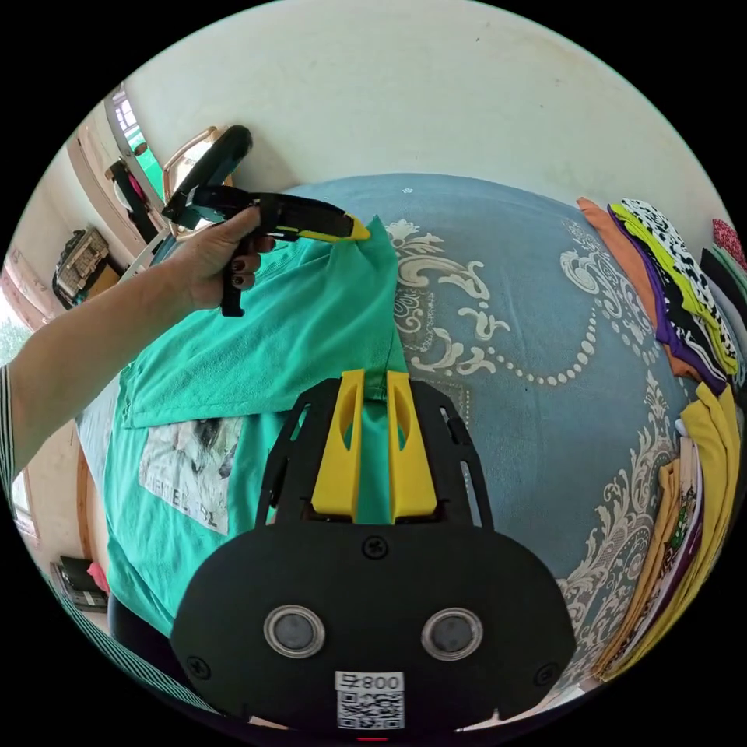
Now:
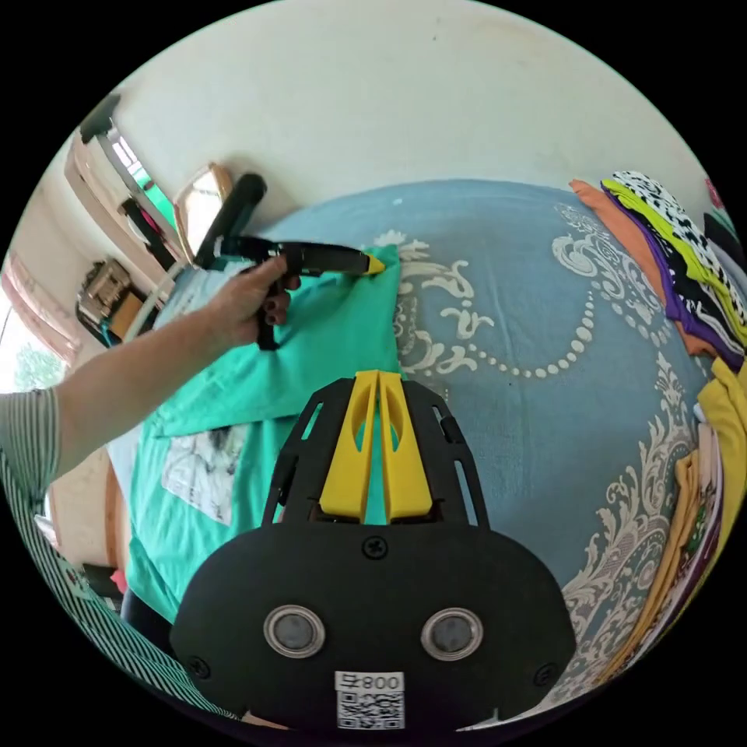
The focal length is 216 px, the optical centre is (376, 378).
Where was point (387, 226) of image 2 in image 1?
[398, 215]
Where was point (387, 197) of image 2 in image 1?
[395, 185]
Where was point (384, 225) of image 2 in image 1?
[394, 213]
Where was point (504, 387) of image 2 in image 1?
[520, 392]
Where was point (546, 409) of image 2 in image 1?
[556, 415]
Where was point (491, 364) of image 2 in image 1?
[508, 368]
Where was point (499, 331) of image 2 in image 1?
[514, 337]
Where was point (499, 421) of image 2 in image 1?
[516, 424]
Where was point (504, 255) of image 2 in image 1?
[517, 262]
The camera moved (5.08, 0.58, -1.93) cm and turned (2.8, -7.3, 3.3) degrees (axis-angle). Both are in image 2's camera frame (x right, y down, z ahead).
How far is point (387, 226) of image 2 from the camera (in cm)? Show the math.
Match in image 1: (398, 215)
Lens distortion: too large to triangulate
Estimated depth ≈ 40.9 cm
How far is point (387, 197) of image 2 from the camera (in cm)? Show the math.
Match in image 1: (395, 185)
Lens distortion: too large to triangulate
Estimated depth ≈ 48.4 cm
